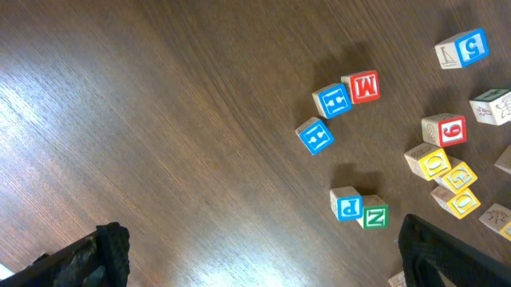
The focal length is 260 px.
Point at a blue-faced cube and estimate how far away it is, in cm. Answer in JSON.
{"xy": [314, 135], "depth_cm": 29.0}
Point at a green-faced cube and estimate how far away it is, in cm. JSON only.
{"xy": [373, 220], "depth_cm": 31.4}
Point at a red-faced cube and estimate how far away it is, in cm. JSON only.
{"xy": [361, 82], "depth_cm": 27.6}
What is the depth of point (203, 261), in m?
0.362
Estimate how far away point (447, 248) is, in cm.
6.8
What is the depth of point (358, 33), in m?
0.294
